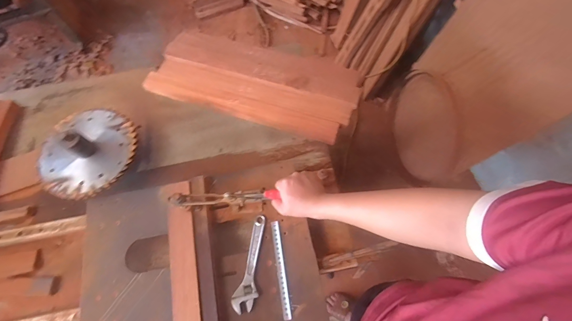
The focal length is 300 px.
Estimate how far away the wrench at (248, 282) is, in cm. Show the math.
Edge pixels: (266, 218), (237, 314)
True span across the view ≈ 21.3 cm
Span in pixels = sqrt((266 - 237)^2 + (314 - 218)^2) = 100 px
Depth = focal length * true span / span in pixels = 300 * 21.3 / 100 = 63.9 cm
